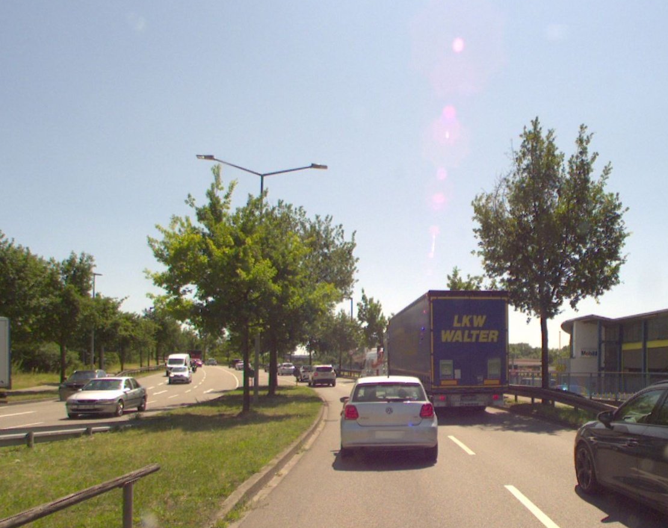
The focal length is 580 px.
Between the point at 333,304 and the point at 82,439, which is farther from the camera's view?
the point at 333,304

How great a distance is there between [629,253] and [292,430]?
11850mm

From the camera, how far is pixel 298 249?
64.4ft

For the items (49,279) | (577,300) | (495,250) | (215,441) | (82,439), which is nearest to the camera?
(215,441)

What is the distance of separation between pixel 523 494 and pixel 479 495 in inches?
25.0

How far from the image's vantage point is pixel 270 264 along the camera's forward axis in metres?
19.2

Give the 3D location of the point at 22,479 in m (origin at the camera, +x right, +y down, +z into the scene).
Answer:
(-4.25, 2.97, 8.40)

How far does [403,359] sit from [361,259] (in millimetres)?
6668

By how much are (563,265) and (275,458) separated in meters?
12.9

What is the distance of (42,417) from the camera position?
72.9 feet

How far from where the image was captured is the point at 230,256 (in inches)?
720

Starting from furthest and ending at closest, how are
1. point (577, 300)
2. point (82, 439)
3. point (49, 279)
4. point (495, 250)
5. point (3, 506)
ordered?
point (49, 279) > point (495, 250) > point (577, 300) > point (82, 439) > point (3, 506)

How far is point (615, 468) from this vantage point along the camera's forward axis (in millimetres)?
5648

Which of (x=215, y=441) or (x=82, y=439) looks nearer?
(x=215, y=441)

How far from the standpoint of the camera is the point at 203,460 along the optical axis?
9051 mm

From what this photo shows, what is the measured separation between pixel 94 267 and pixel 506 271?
100ft

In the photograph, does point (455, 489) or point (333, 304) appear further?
point (333, 304)

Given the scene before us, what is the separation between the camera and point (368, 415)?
9291 mm

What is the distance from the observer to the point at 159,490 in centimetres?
698

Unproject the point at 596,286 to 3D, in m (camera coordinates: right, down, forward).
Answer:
(8.55, 0.66, 18.03)

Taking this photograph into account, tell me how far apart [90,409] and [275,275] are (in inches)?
356

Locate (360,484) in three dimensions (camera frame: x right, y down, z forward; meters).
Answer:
(0.37, 2.89, 7.47)

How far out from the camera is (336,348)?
69280 mm
